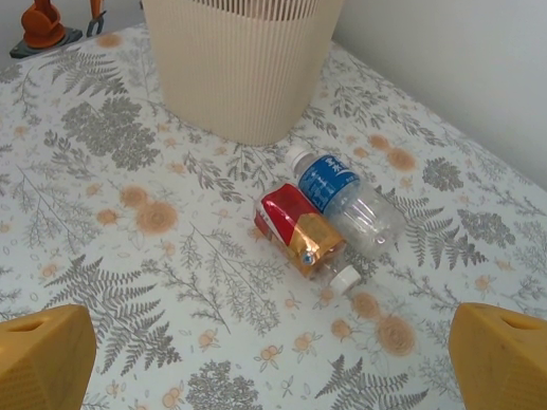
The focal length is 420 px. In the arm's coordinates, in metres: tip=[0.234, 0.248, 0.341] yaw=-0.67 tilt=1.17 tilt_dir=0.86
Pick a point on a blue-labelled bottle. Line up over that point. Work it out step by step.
Blue-labelled bottle: at (368, 222)
Where the gripper would land: below the picture
Error right in the picture ≈ 0.137 m
Error up in the picture ≈ 0.223 m
Picture right, in the arm's axes = (cos(yaw), sin(yaw)) = (cos(-0.67), sin(-0.67)) = (0.784, -0.621)
Picture up, in the arm's axes = (-sin(yaw), cos(yaw)) = (0.621, 0.784)
Move = error right × picture right + error up × picture up = 0.137 × (0.784, -0.621) + 0.223 × (0.621, 0.784) = (0.246, 0.090) m
Target = tip + move = (0.234, 0.248) + (0.246, 0.090) = (0.480, 0.338) m
Length of the move = √(0.246² + 0.090²) = 0.262 m
Already lined up (within 0.02 m)? 0.262 ≥ 0.02, so no
